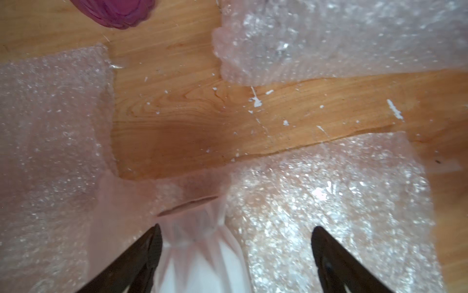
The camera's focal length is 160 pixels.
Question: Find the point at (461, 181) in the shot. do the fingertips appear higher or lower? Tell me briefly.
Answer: The fingertips are lower in the shot.

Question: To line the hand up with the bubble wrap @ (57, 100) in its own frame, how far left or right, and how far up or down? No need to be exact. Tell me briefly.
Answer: It's 232 mm left and 37 mm up.

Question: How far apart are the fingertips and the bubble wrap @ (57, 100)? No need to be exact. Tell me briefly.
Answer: I'd put it at 278 mm.

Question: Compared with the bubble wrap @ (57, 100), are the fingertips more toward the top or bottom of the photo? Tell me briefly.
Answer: The fingertips are closer to the bottom edge than the bubble wrap @ (57, 100).

